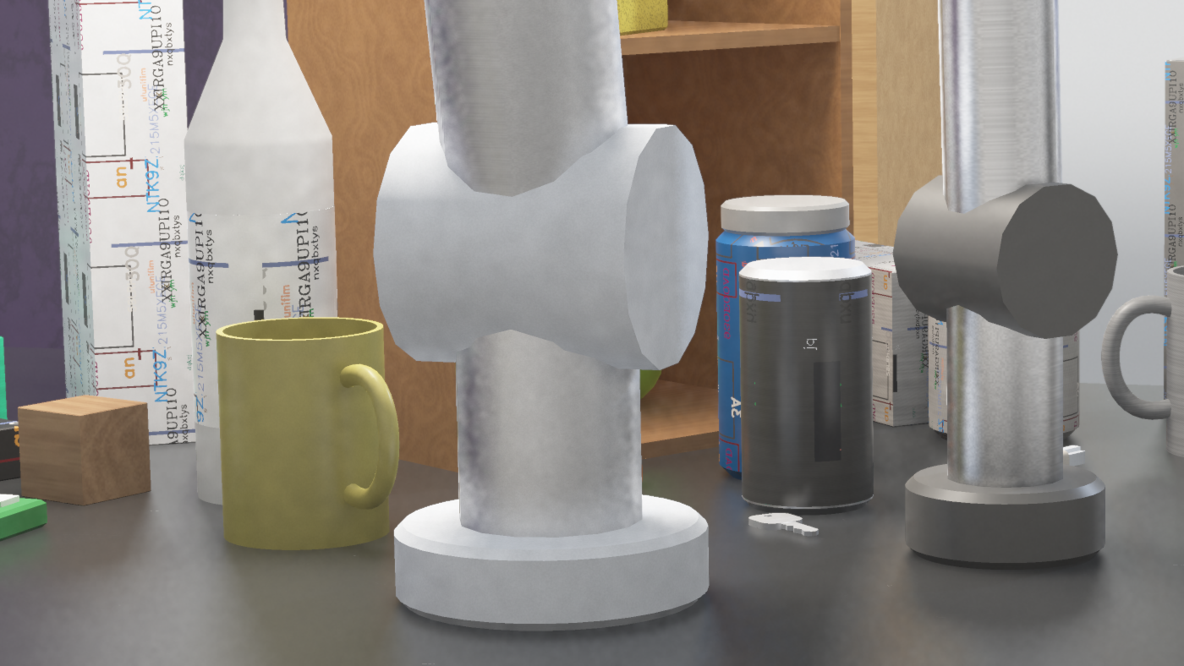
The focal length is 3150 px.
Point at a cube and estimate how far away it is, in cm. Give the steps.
Position in the image: (84, 450)
Edges: (19, 453), (149, 447)
Apparent size = √((149 - 19)² + (453 - 447)²) = 130 px
Actual size ≈ 6.7 cm
Distance from the camera = focal length × actual size / apparent size = 3150 × 6.7 / 130 = 162.3 cm
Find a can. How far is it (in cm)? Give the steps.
Position in the image: (806, 384)
Edges: (805, 257), (808, 514)
Apparent size = √((808 - 805)² + (514 - 257)²) = 257 px
Actual size ≈ 12.8 cm
Distance from the camera = focal length × actual size / apparent size = 3150 × 12.8 / 257 = 156.9 cm
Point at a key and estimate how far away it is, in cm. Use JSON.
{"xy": [781, 523], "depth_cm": 152.5}
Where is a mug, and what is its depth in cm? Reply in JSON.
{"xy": [305, 433], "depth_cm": 149.4}
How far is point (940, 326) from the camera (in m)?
1.744
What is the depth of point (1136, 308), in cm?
169.3
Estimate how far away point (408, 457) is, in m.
1.730
